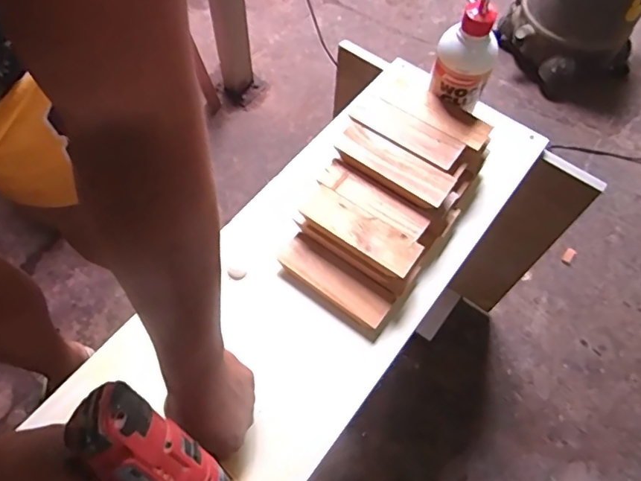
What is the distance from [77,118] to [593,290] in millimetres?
1174

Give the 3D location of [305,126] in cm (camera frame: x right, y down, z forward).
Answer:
(-4.1, -32.0, 136.3)

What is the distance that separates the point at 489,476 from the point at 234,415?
72.0 cm

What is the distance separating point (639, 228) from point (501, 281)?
479 millimetres

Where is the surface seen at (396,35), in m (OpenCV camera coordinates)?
(0.244, -0.657, 1.545)

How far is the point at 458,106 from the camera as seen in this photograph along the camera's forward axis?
604 millimetres

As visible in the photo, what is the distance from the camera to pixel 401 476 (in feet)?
3.128

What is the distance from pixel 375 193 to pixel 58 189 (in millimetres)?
377

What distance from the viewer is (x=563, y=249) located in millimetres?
1164

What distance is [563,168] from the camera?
68.0 cm

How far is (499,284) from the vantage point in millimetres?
1015

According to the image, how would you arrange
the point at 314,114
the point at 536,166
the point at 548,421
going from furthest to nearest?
the point at 314,114, the point at 548,421, the point at 536,166

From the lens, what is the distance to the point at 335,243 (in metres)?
0.560

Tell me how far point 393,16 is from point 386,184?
4.005ft

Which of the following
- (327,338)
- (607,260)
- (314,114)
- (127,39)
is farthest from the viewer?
(314,114)

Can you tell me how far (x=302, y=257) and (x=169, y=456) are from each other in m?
0.283

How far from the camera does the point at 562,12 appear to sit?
127.9 centimetres

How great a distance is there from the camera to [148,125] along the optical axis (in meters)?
0.271

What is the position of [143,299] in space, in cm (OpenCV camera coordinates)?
(-13.4, 4.5, 36.9)

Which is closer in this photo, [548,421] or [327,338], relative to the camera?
[327,338]

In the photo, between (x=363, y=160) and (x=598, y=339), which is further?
(x=598, y=339)

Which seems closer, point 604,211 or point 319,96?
point 604,211

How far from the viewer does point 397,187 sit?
0.565m
